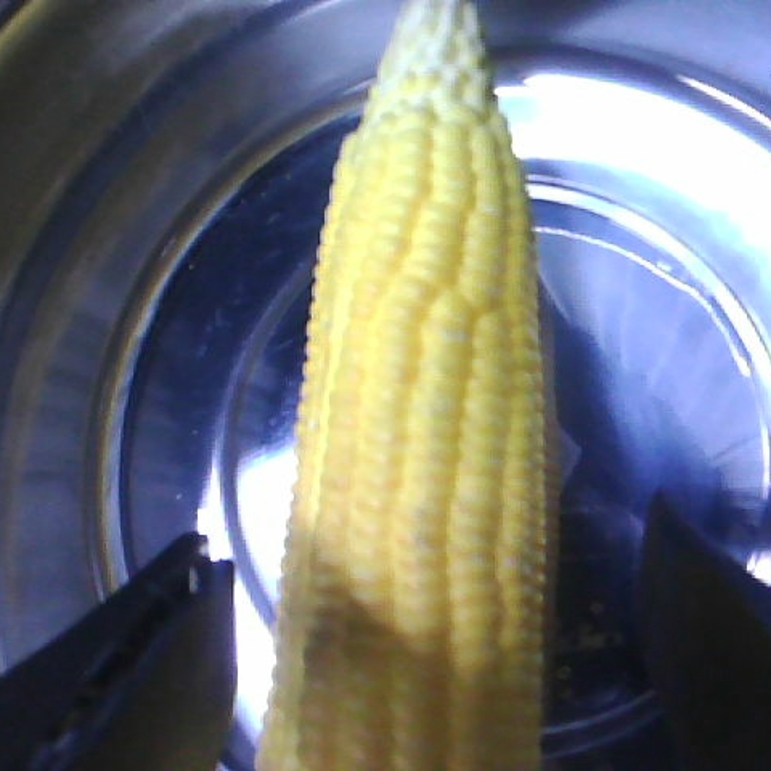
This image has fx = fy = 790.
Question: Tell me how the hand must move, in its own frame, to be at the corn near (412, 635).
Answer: 0.3 cm to the left, then 0.1 cm down, then 1.0 cm back

